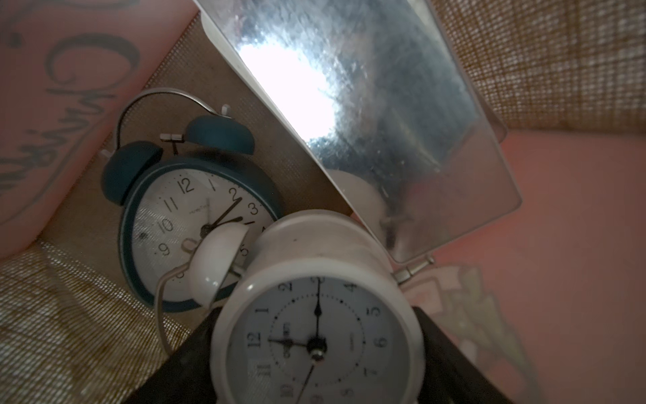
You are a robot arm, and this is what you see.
Q: If the teal alarm clock at pixel (x=189, y=216) were nudged away from the picture's centre line, which way would it travel, right or left?
A: Left
Q: If I tell someone to run a cable straight from the camera to one object, which needs less cable, the teal alarm clock at pixel (x=189, y=216) or the white twin-bell alarm clock at pixel (x=318, y=332)?
A: The white twin-bell alarm clock
Q: With only the camera's flash lighting them and equally reflective surfaces, which should I tell someone will look brighter, the teal alarm clock at pixel (x=189, y=216) or the white twin-bell alarm clock at pixel (x=318, y=332)?
A: The white twin-bell alarm clock
Q: If a tool sweeps the teal alarm clock at pixel (x=189, y=216) leftward in the camera image, does the teal alarm clock at pixel (x=189, y=216) get closer to the white twin-bell alarm clock at pixel (x=318, y=332)?
A: No
